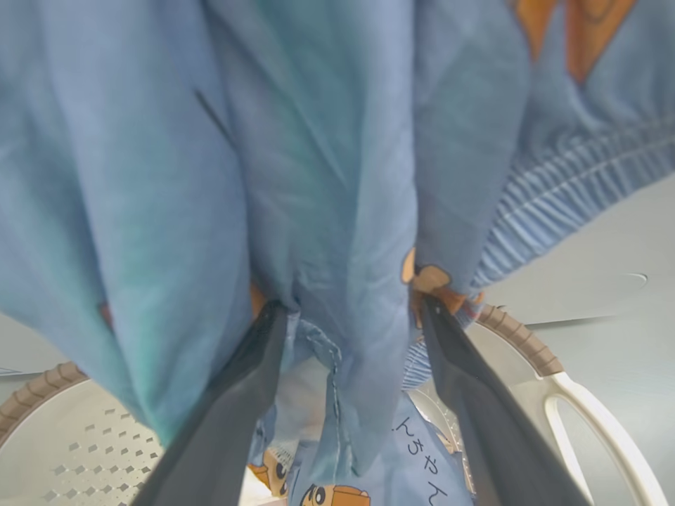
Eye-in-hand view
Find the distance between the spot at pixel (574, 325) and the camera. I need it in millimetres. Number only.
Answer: 349
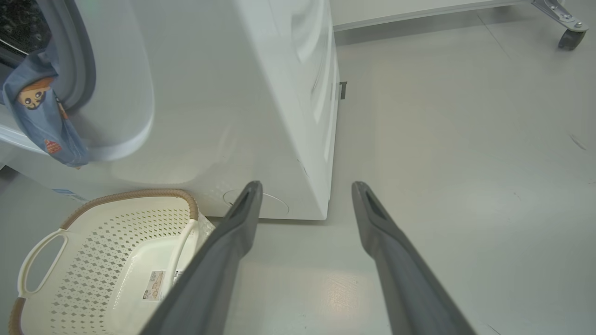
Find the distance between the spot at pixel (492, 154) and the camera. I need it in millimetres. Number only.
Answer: 421
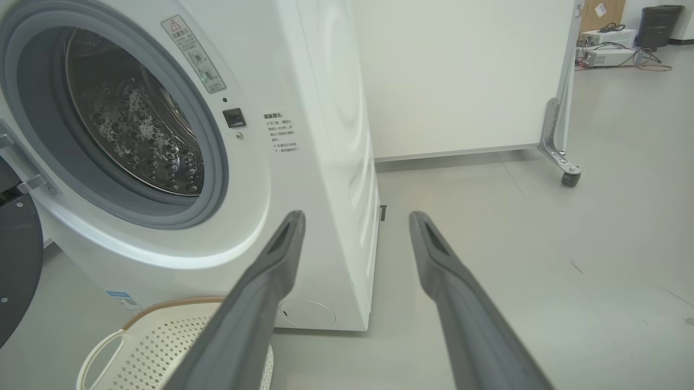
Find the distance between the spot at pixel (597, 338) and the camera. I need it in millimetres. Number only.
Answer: 446
